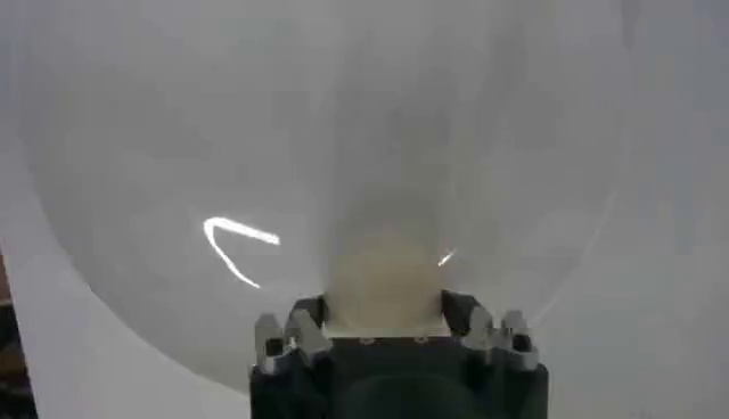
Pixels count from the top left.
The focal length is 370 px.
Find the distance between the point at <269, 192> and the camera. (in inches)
8.6 inches
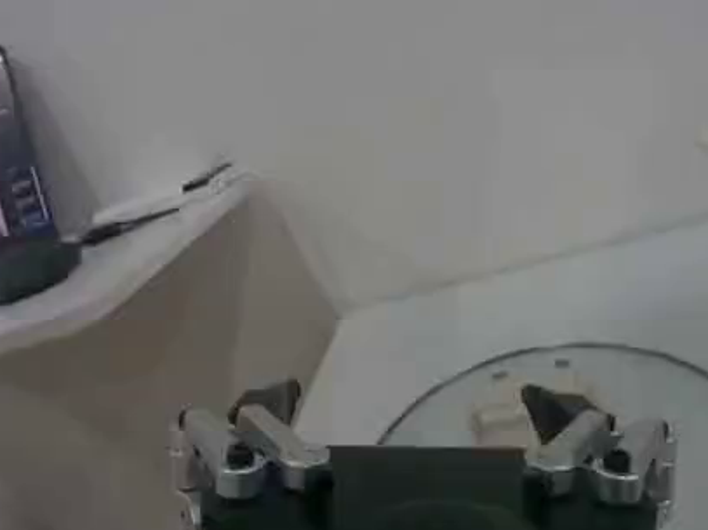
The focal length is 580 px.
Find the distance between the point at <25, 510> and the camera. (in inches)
43.1 inches
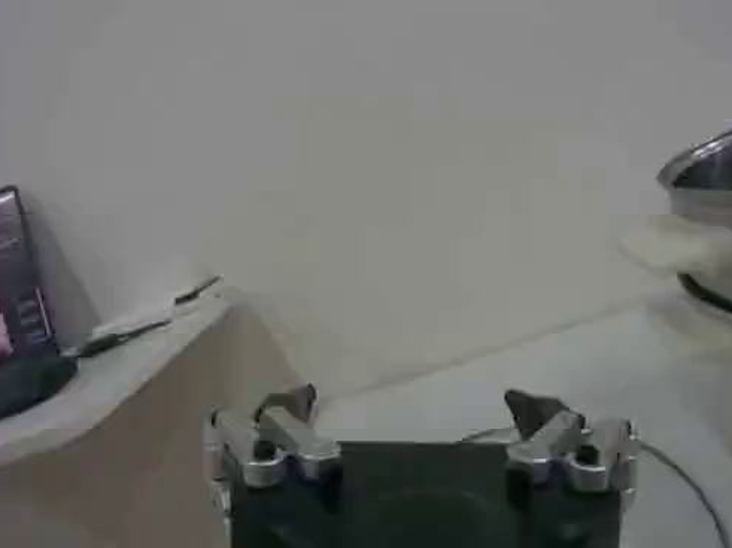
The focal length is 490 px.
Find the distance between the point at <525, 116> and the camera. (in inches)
23.5 inches
